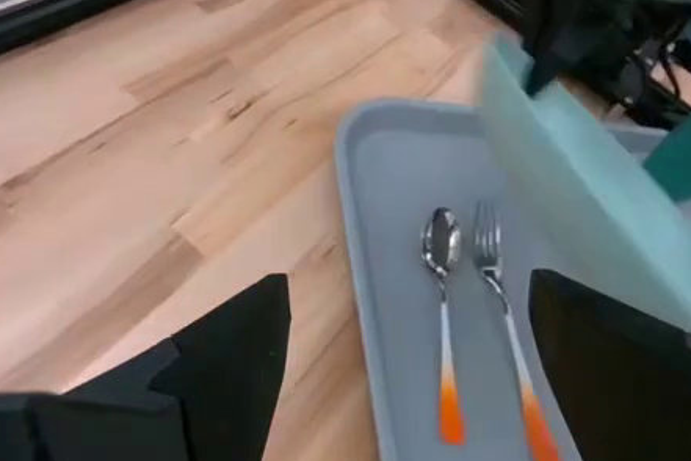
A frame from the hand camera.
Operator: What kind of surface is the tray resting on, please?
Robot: It is resting on a light brown wooden surface.
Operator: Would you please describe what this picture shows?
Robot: A spoon and a fork with white and orange handles lie on a grey tray on a wooden surface, with a pale teal object above the tray and black gripper fingers in the foreground.
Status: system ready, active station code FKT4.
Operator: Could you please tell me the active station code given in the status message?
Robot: The active station code is FKT4.
Operator: Would a 63 cm advance of the TCP along its approach vector fall short of the spoon at (441, 272)?
Robot: no
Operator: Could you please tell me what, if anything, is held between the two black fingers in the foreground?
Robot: The two black fingers are apart and don't appear to be holding anything between them.
Operator: Need the left-right offset of the spoon at (441, 272) wrt the fingertips. I need it in cm.
Robot: right by 5.1 cm
